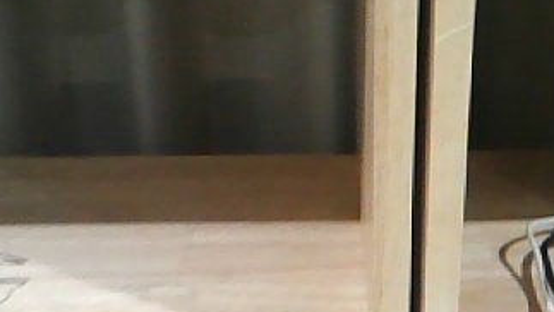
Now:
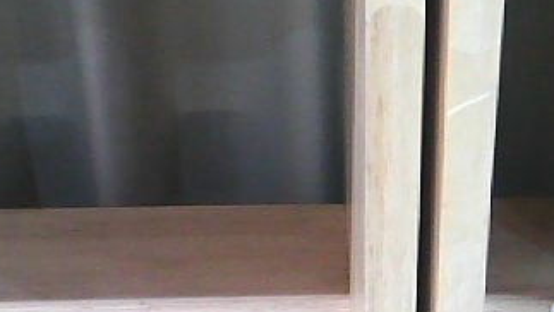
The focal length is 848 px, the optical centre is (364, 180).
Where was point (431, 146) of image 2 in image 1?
[424, 68]
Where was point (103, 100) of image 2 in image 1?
[145, 65]
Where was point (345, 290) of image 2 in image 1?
[357, 218]
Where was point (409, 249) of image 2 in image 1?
[407, 146]
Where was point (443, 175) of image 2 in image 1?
[433, 89]
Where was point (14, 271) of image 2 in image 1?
[76, 203]
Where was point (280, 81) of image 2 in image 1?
[299, 49]
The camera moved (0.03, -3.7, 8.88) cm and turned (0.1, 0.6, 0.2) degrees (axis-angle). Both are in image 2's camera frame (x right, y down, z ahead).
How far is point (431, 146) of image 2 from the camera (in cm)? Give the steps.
In image 1: (424, 68)
Lens distortion: small
Without the rotation = (424, 68) rotated by (-0.1, -0.6, -0.2) degrees = (415, 69)
Parallax in y = 69 - 146 = -77 px
Pixels from centre = 69 - 180 = -111 px
Depth = (focal length * move down - pixels from centre * move ahead) / parallax = (848 * (-3.7) - (-111) * 8.88) / (-77) = (-3137.6 - (-985.68)) / (-77) = -2151.92 / (-77) = 27.9 cm
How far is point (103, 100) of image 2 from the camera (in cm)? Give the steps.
In image 1: (145, 65)
Lens distortion: small
Without the rotation = (145, 65) rotated by (-0.1, -0.6, -0.2) degrees = (135, 67)
Parallax in y = 67 - 100 = -33 px
Pixels from centre = 67 - 180 = -113 px
Depth = (focal length * move down - pixels from centre * move ahead) / parallax = (848 * (-3.7) - (-113) * 8.88) / (-33) = (-3137.6 - (-1003.44)) / (-33) = -2134.16 / (-33) = 64.7 cm
